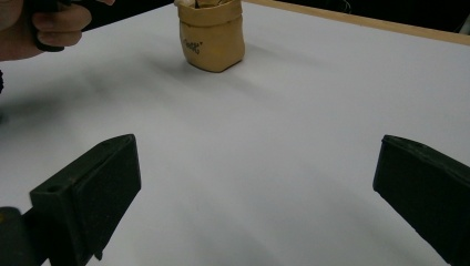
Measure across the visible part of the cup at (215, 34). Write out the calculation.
Actual size: about 7.7 cm
Opposite edges: (180, 37), (242, 33)
Apparent size = sqrt((242 - 180)^2 + (37 - 33)^2) = 62 px
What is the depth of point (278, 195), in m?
0.169
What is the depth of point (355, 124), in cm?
21.3
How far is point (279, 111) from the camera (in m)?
0.236
